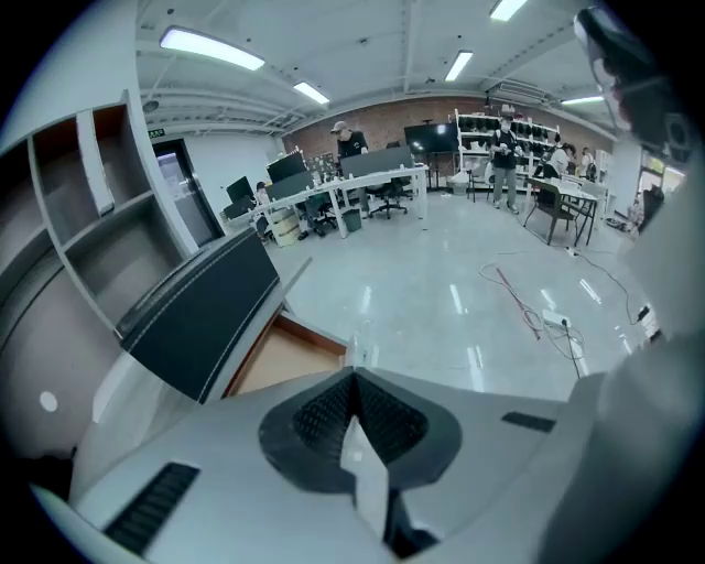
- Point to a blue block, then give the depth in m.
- Can't see any blue block
- I want to know how far pixel (x=452, y=145) is from the drawer at (x=290, y=358).
- 5.06 m
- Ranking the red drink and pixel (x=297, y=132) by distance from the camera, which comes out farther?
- Not found
